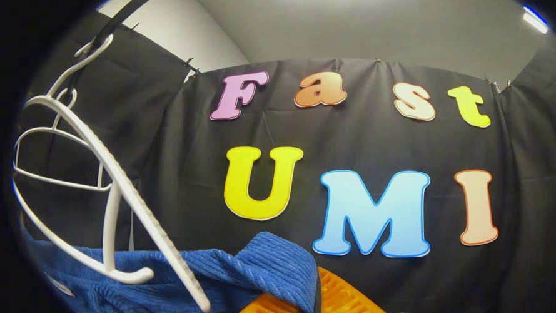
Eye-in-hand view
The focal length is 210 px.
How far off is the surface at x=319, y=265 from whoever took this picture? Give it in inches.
20.1 inches

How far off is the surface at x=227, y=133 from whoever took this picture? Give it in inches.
36.0 inches

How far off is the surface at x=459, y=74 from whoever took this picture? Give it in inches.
25.9 inches

